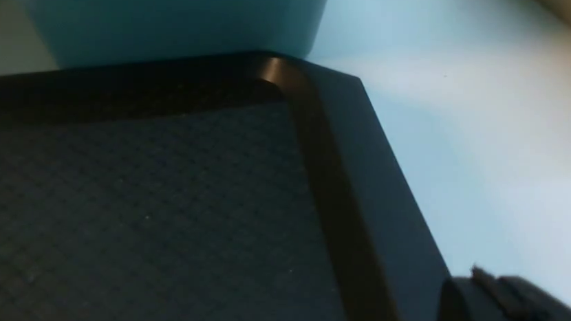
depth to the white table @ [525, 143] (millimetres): 345
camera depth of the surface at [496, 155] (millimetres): 338
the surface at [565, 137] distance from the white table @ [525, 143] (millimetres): 22
